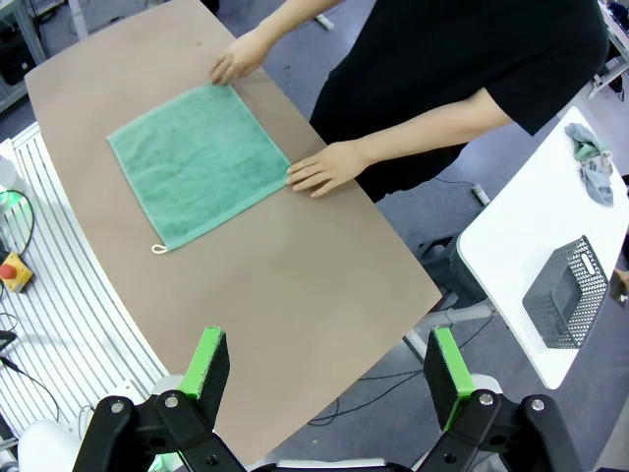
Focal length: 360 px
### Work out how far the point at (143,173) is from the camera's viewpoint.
approx. 28.8 inches

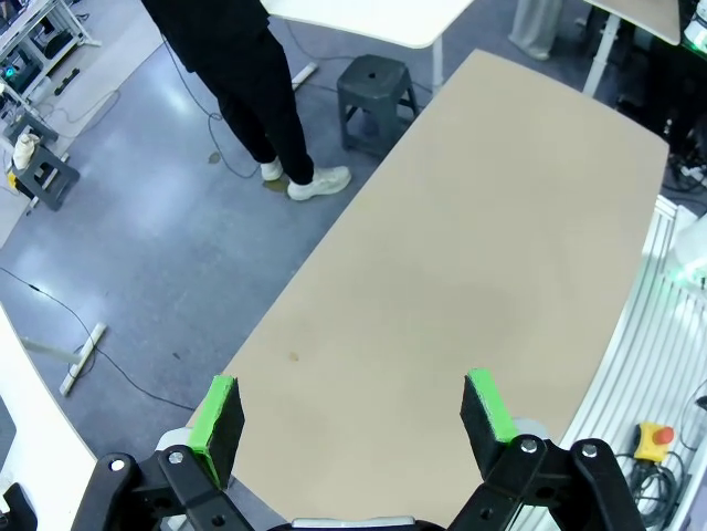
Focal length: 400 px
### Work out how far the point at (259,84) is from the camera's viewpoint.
approx. 49.3 inches

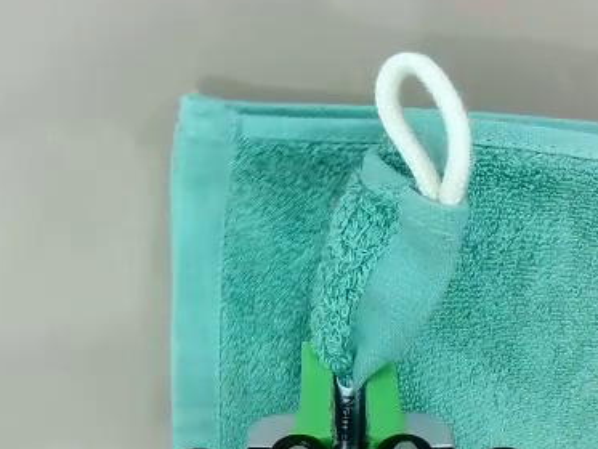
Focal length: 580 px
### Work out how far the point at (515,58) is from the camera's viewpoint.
approx. 7.1 inches

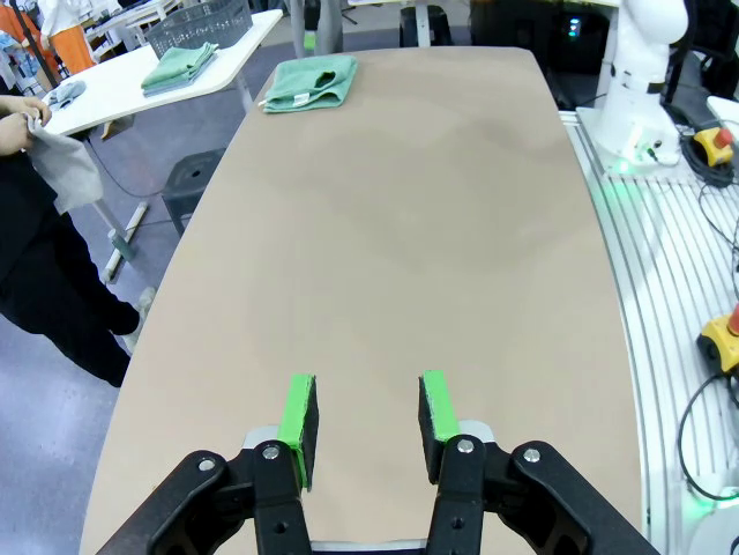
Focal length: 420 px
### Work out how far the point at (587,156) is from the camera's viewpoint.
approx. 30.4 inches

